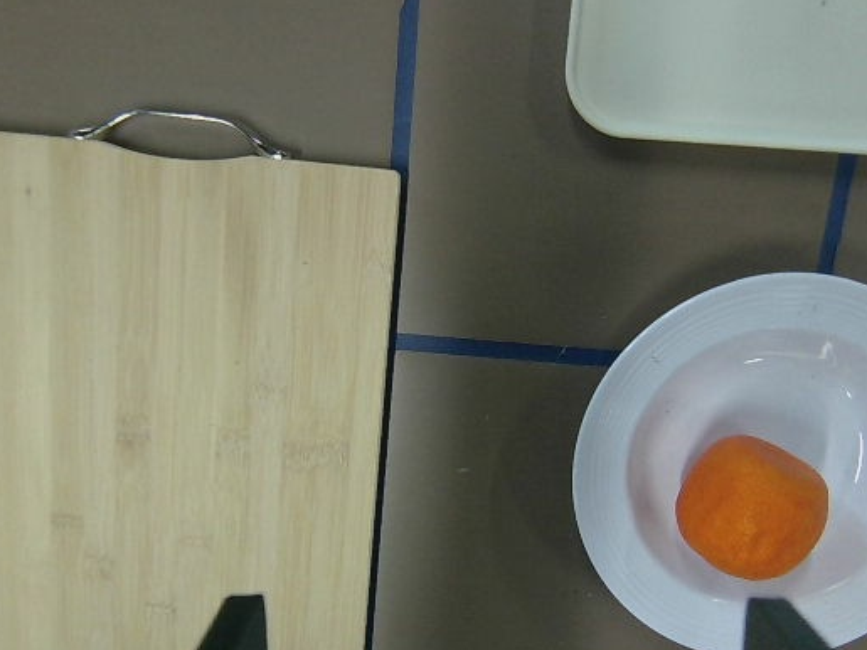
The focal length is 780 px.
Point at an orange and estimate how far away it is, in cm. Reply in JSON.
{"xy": [753, 507], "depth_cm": 39.7}
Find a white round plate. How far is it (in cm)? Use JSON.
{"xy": [615, 494], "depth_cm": 43.6}
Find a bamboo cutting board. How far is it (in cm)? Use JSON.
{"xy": [170, 411], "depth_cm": 44.7}
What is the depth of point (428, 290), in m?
0.442
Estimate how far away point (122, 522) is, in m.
0.460
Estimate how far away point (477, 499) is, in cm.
46.8
